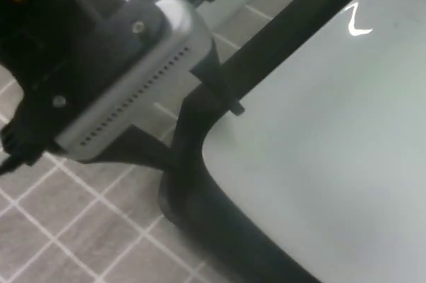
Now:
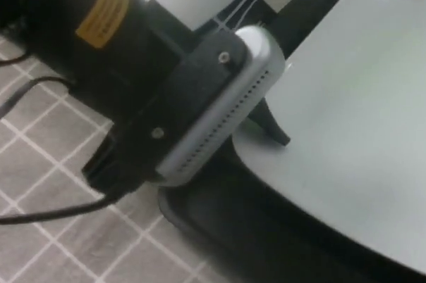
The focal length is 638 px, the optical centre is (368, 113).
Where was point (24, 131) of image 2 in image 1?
hidden
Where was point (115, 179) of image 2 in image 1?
moved
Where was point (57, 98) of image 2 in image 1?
hidden
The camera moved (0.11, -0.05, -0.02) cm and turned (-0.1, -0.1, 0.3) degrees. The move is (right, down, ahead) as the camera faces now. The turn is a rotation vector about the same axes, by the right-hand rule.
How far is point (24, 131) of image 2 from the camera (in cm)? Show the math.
Match in image 1: hidden, so can't triangulate
Depth ≈ 48.1 cm
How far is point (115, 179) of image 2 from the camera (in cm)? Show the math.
Match in image 1: it moved, so can't triangulate
Depth ≈ 34.7 cm
